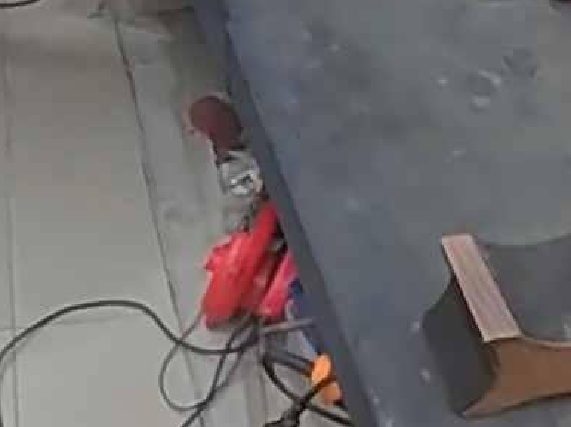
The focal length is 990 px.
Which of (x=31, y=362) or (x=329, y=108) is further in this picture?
(x=31, y=362)

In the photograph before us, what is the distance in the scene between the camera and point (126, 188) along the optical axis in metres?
1.756

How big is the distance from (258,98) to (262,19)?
0.094 metres

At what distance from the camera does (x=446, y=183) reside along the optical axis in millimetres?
595

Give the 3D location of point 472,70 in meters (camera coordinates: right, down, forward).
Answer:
(0.128, -0.099, 0.683)

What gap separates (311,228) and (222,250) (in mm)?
840

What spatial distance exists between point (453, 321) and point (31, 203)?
127.7cm

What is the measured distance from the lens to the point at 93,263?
165.4cm

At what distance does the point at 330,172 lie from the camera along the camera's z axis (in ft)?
1.922

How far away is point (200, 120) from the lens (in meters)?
1.677

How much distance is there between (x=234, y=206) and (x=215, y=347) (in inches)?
9.20

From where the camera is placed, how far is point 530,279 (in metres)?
0.470

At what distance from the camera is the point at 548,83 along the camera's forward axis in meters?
0.683

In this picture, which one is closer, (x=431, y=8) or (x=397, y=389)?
(x=397, y=389)

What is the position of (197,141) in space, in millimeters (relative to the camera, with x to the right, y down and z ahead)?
(-150, -124, 1680)

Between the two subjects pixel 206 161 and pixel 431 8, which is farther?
pixel 206 161

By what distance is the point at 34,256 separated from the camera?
64.84 inches

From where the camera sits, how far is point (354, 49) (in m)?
0.703

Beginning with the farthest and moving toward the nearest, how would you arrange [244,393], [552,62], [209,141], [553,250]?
[209,141]
[244,393]
[552,62]
[553,250]

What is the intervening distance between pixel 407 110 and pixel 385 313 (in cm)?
17.2

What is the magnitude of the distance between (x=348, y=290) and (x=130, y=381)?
919 mm

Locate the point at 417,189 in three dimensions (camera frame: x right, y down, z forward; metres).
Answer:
(0.077, -0.014, 0.587)

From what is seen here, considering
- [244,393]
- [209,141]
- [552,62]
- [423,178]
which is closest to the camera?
[423,178]
